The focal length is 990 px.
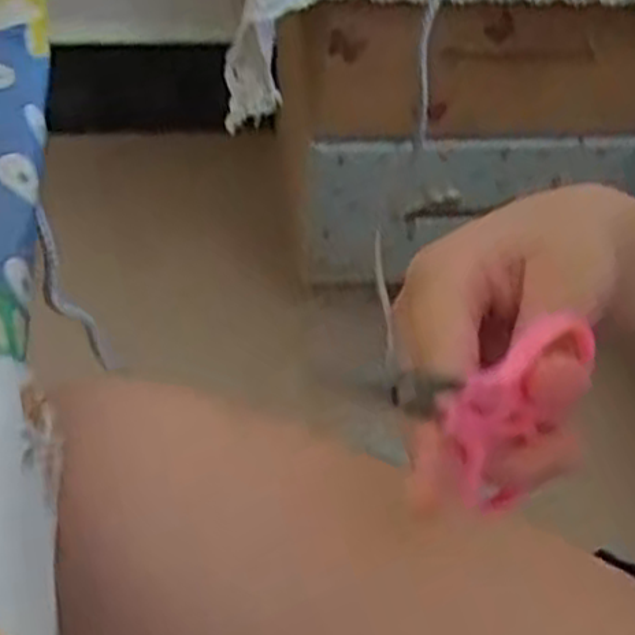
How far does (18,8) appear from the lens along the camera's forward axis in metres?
0.384

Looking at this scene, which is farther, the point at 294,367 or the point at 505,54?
the point at 294,367

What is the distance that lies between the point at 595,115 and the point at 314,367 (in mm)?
371

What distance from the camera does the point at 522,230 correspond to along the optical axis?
314mm

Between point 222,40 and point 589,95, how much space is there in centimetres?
52.0

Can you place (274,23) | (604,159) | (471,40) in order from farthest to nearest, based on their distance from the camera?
1. (604,159)
2. (471,40)
3. (274,23)

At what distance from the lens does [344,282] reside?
3.311 ft

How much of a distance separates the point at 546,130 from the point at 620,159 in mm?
80

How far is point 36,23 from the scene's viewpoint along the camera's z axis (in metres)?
0.381

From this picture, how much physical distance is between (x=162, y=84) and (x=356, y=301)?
36.4 cm

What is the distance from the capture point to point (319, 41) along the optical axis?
2.559 ft

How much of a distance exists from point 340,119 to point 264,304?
0.215m

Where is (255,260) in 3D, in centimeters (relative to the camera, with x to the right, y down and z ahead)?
(-6.0, -5.5, 95.8)

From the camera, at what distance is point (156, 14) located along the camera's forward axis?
1043 millimetres

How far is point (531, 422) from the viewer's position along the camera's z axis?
264 mm

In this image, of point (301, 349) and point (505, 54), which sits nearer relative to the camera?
point (505, 54)

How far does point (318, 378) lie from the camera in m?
1.029

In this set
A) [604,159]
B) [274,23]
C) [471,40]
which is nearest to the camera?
[274,23]

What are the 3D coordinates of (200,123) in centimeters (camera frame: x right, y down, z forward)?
(-14.5, -24.0, 122.4)

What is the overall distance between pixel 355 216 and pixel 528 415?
27.64 inches

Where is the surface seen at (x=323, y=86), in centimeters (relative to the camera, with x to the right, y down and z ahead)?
(0.5, -19.3, 82.2)

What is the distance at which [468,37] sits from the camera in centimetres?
80.9
